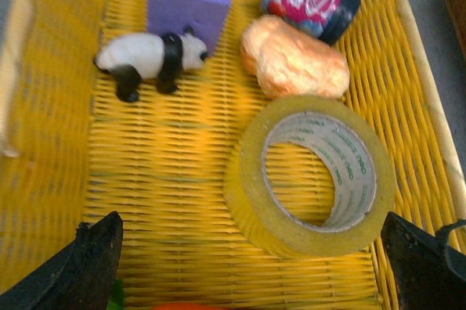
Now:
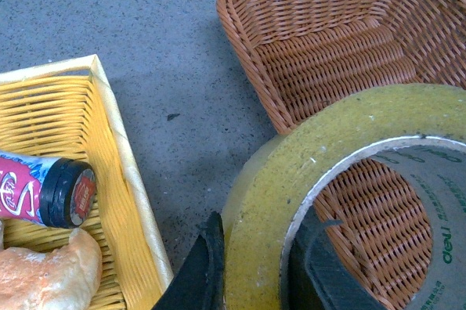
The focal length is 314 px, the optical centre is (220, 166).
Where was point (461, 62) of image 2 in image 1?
out of view
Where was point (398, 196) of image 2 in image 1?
out of view
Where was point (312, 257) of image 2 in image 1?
on the gripper
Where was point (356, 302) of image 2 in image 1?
on the gripper
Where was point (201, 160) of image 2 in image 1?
hidden
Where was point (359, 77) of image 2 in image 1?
out of view
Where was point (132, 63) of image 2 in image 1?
out of view
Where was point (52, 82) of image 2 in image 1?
out of view
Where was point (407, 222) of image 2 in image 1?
out of view
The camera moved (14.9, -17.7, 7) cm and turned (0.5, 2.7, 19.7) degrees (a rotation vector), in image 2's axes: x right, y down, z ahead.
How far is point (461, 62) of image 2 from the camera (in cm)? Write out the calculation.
Match in image 1: out of view, so can't triangulate
Estimated depth ≈ 30.7 cm
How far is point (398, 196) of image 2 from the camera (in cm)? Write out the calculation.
Match in image 1: out of view, so can't triangulate
Estimated depth ≈ 27.1 cm
